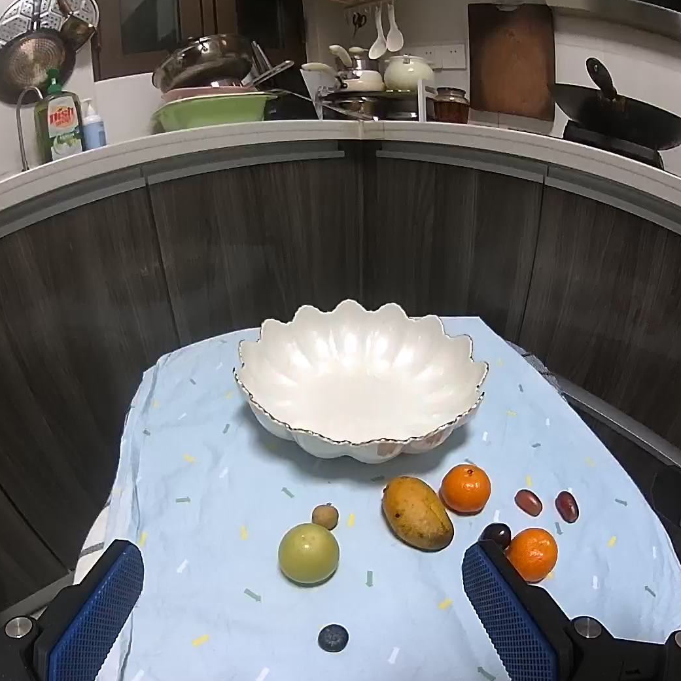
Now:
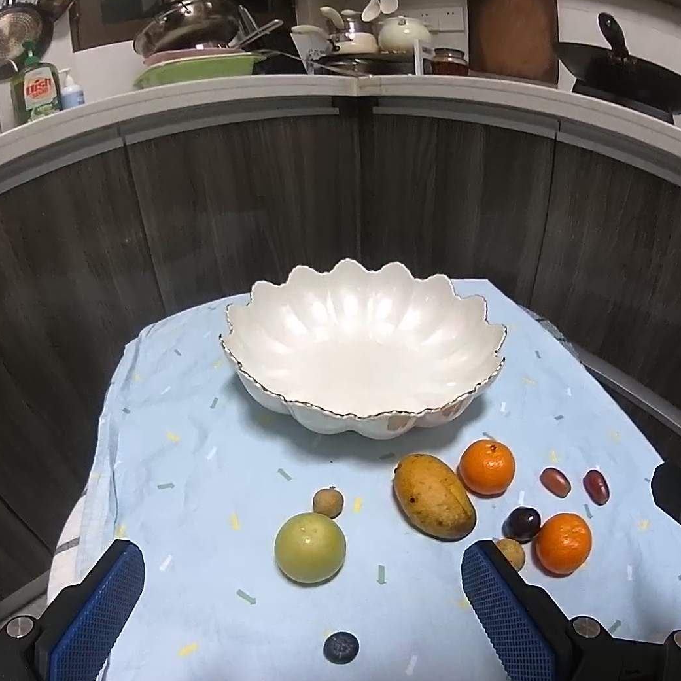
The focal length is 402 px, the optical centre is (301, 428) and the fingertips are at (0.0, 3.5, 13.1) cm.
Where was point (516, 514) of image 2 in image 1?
[490, 529]
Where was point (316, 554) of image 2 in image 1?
[314, 558]
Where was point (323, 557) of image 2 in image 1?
[320, 561]
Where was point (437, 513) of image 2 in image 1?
[419, 527]
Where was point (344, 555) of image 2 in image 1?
[338, 560]
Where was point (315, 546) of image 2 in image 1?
[313, 551]
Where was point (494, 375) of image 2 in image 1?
[474, 408]
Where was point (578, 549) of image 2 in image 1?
[543, 559]
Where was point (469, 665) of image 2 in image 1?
[445, 657]
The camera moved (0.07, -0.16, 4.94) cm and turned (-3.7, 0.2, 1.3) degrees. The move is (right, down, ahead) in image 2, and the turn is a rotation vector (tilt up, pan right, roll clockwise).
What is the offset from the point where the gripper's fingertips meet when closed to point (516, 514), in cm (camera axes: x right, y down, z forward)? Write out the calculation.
In image 1: (490, 529)
Lens distortion: too large to triangulate
Depth ≈ 26.3 cm
Right of the camera ≈ 15.9 cm
Down from the camera ≈ 6.4 cm
Offset = (right, down, depth) - fingertips = (15.9, 6.4, 26.3) - (0.0, 3.5, 13.1) = (15.9, 2.9, 13.2) cm
If I closed now, would that point be between the fingertips? no
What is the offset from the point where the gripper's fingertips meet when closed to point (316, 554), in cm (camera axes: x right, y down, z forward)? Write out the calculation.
In image 1: (314, 558)
Lens distortion: small
Corrected for the turn = (314, 558) rotated by (3.7, -0.2, -1.3) degrees = (315, 530)
Shift in y = 530 - 554 = -24 px
Pixels from centre = 530 - 428 = 102 px
Depth = (focal length × move down - pixels from centre × move ahead) / shift = (402 × (-0.16) - 102 × 4.94) / (-24) = (-64.32 - 503.88) / (-24) = -568.2 / (-24) = 23.7 cm
Right of the camera ≈ 0.9 cm
Down from the camera ≈ 7.7 cm
Offset = (right, down, depth) - fingertips = (0.9, 7.7, 23.7) - (0.0, 3.5, 13.1) = (0.9, 4.2, 10.6) cm
If I closed now, would that point be between the fingertips? no
